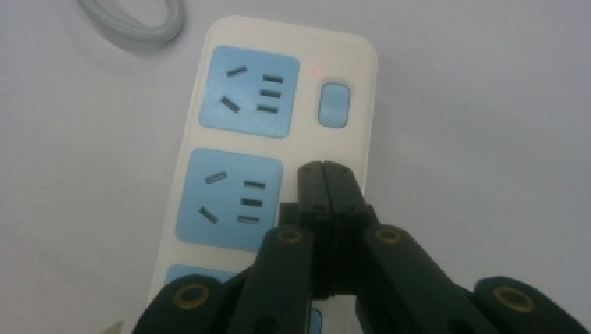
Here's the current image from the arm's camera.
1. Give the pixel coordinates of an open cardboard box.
not in this picture
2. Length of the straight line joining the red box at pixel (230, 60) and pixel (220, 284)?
not in frame
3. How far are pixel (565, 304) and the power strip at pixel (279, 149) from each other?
0.150 metres
